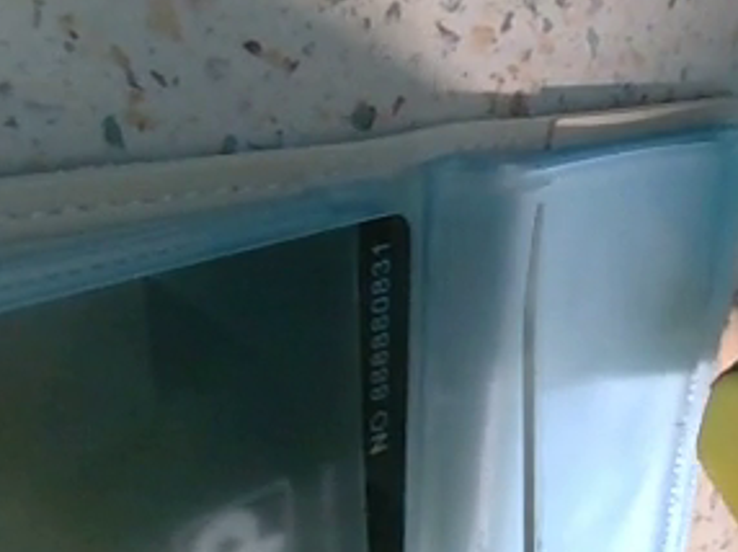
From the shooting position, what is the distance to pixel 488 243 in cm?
12.9

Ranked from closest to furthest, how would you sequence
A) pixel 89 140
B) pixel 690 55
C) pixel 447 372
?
1. pixel 89 140
2. pixel 447 372
3. pixel 690 55

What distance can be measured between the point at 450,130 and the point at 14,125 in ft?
0.178

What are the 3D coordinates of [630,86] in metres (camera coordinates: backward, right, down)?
(-0.153, 0.040, -0.029)

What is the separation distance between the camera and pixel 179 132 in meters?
0.106

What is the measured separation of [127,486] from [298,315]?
0.026 metres

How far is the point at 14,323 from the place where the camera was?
0.325 ft

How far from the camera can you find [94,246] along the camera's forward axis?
0.103m

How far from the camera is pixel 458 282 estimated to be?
0.425 ft

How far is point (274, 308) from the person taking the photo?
0.116 meters

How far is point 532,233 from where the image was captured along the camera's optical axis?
0.440 ft

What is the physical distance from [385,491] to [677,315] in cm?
6.3

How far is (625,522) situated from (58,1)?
0.410 feet

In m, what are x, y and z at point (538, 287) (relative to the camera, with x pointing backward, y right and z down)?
(-0.138, 0.024, 0.002)

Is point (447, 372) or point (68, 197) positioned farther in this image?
point (447, 372)

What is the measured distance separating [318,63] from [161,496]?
51 millimetres

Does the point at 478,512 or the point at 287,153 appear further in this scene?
the point at 478,512

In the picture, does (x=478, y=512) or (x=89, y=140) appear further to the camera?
(x=478, y=512)

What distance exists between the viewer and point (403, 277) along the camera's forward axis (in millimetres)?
127

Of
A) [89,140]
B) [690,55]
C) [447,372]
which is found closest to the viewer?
[89,140]

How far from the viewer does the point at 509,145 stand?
0.454 ft

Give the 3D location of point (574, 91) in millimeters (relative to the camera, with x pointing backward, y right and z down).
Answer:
(-145, 30, -26)

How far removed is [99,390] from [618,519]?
0.101 meters
